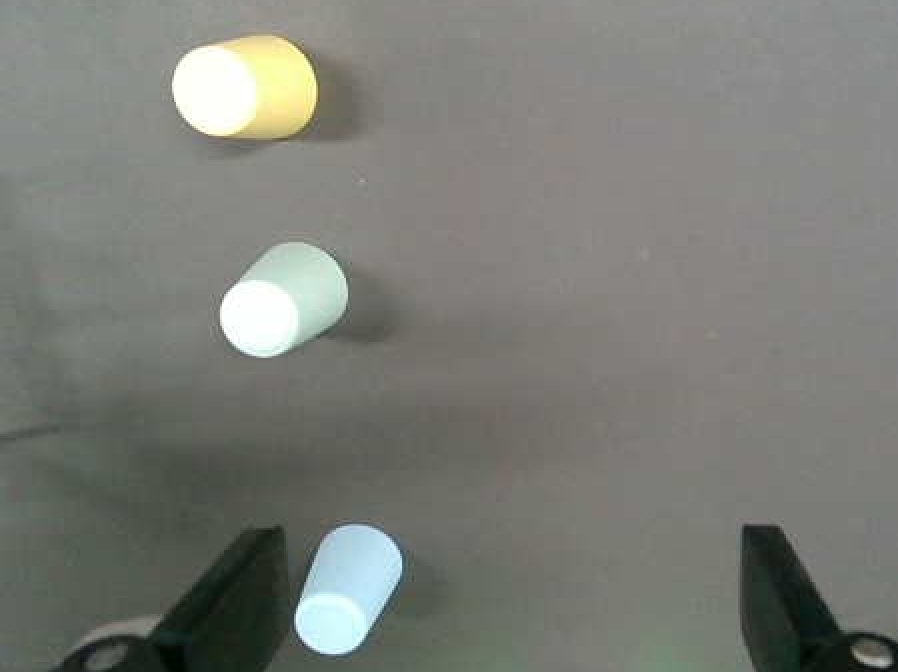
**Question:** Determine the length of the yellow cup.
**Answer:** about 10.3 centimeters

